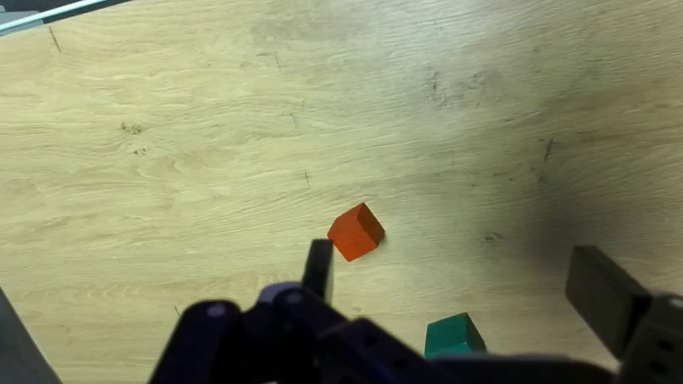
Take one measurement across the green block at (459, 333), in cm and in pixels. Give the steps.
True span: about 6.0 cm
Edge pixels: (426, 337), (479, 332)
Span in pixels = sqrt((479 - 426)^2 + (337 - 332)^2) = 53 px
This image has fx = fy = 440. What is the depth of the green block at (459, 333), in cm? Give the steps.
Distance = focal length * true span / span in pixels = 440 * 6.0 / 53 = 49.8 cm
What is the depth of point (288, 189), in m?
0.48
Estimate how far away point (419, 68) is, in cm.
39.6
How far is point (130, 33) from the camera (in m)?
0.43
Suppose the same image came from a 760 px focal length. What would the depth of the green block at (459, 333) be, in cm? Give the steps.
Distance = focal length * true span / span in pixels = 760 * 6.0 / 53 = 86.0 cm
